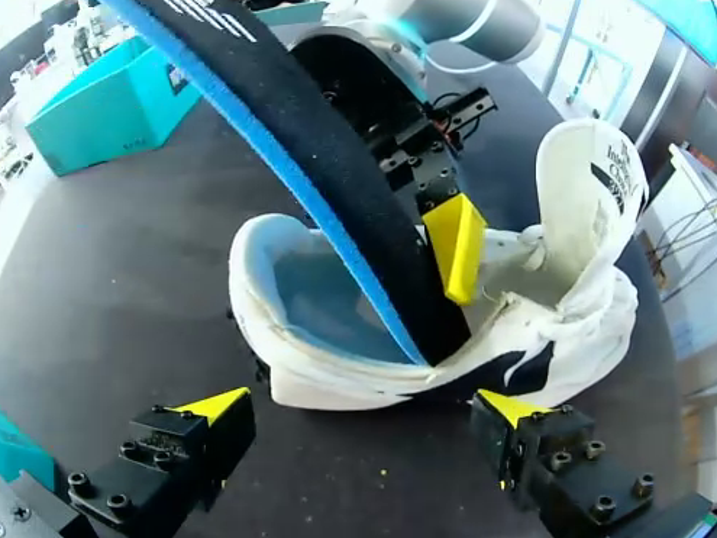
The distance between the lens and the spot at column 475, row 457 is seven inches.
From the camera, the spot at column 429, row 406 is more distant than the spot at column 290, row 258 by two inches.
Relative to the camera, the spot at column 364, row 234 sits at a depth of four inches.
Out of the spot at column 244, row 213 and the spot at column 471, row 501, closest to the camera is the spot at column 471, row 501.
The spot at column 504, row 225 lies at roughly eleven inches from the camera.
